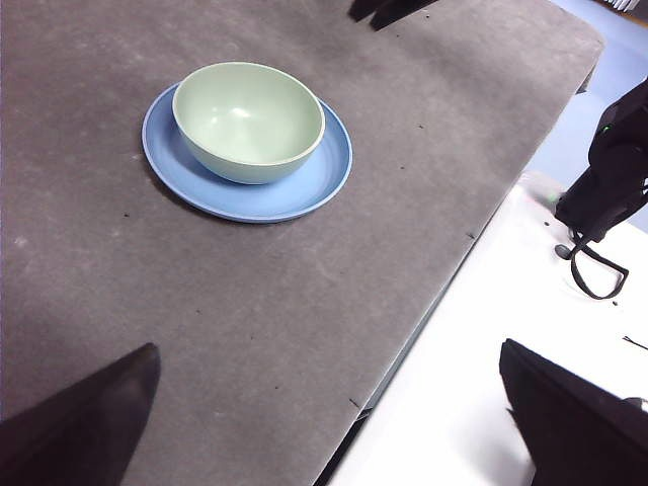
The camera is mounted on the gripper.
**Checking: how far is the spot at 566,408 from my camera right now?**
~9.1 centimeters

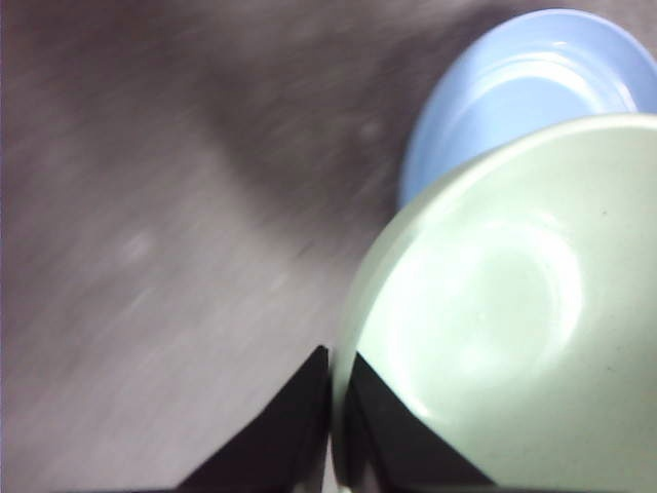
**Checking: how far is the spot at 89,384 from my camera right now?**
~21.4 centimeters

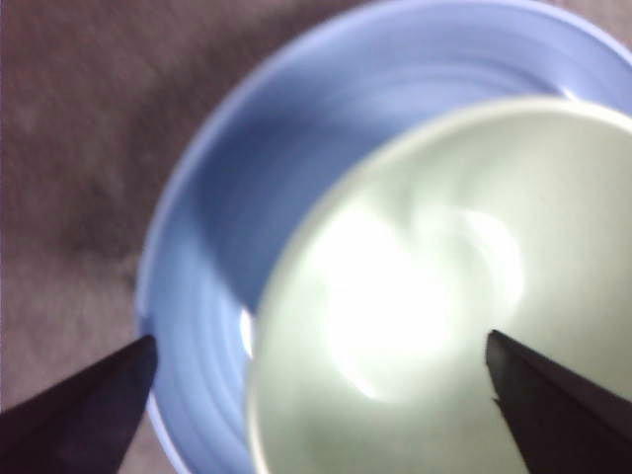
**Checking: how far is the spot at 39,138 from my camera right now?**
~13.6 centimeters

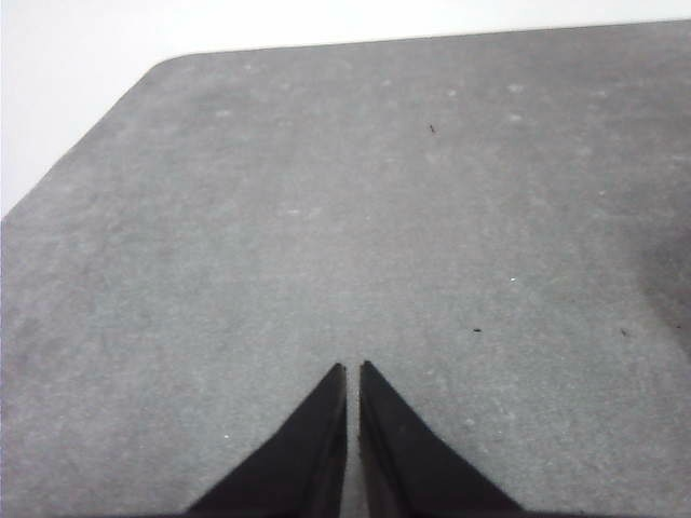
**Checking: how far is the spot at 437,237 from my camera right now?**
~32.5 centimeters

